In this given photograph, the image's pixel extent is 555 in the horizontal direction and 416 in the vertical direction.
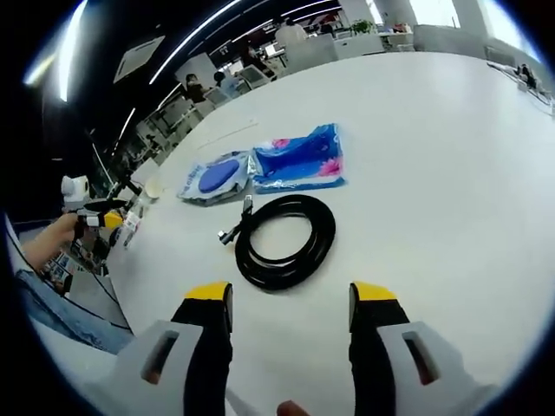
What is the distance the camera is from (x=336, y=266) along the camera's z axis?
14.5 cm

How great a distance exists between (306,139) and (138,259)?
1.498ft

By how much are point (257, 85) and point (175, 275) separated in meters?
2.944

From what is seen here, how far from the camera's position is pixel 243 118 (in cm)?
55.9

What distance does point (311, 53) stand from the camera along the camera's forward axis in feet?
3.628

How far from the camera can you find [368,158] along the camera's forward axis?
0.206 meters

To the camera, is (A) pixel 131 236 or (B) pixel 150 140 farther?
(B) pixel 150 140

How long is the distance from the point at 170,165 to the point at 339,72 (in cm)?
78.5

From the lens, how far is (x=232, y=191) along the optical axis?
0.871 feet

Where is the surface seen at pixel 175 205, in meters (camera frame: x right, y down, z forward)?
(-0.261, 0.007, 0.375)

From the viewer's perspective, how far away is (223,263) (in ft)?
0.666

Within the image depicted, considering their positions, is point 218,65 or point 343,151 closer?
point 343,151

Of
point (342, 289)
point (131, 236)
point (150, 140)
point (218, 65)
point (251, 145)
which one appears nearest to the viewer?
point (342, 289)

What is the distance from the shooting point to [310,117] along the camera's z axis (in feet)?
1.124

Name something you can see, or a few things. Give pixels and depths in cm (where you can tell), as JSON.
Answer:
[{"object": "blue floral packet", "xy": [299, 158], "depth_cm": 24.1}, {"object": "coiled black cable", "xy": [285, 241]}]

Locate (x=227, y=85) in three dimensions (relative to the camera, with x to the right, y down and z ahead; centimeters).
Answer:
(-102.5, -204.7, 259.1)

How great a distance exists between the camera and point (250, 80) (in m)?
2.401

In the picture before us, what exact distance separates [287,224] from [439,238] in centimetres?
15.3
